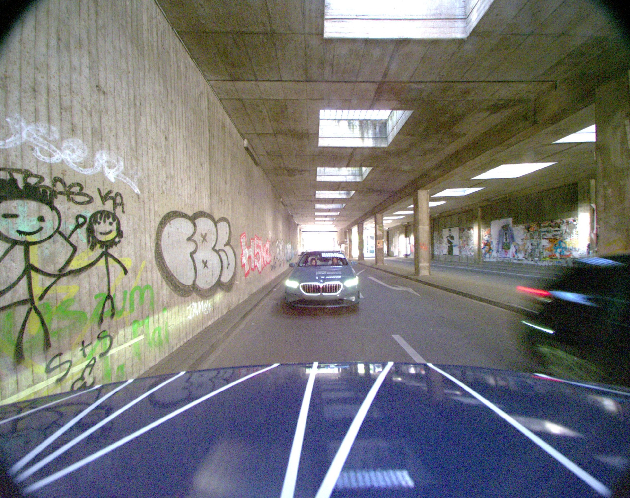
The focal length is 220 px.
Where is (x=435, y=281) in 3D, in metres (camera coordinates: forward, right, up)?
(9.47, 5.12, -1.28)

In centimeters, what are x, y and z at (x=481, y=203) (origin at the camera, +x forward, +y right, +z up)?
(1724, 1291, 376)

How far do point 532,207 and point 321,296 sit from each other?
52.6 feet

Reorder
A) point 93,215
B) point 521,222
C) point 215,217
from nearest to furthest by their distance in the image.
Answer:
point 93,215 < point 215,217 < point 521,222

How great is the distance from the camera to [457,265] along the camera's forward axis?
736 inches

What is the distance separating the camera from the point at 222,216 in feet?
17.0

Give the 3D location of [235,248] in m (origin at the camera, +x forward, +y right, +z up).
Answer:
(6.07, -2.20, 0.09)

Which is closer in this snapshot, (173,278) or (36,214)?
(36,214)

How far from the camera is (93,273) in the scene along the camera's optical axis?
2.10 metres

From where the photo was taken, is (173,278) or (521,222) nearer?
(173,278)

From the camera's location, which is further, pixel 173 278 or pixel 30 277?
pixel 173 278

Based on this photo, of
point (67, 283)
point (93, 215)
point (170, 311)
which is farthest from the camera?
point (170, 311)

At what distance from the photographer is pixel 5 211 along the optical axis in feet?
4.99

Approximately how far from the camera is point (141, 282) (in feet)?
8.98

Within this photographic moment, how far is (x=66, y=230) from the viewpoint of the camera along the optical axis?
1927 millimetres

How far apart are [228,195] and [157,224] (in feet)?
8.87

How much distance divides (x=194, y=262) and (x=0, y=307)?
7.99ft

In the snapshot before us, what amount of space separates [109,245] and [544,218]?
18.7 m

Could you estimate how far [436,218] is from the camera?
23.7m

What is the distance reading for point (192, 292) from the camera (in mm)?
3827

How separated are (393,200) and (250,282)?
10.3 m

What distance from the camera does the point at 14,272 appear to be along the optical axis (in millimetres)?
1589

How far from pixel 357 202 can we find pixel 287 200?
16.0ft
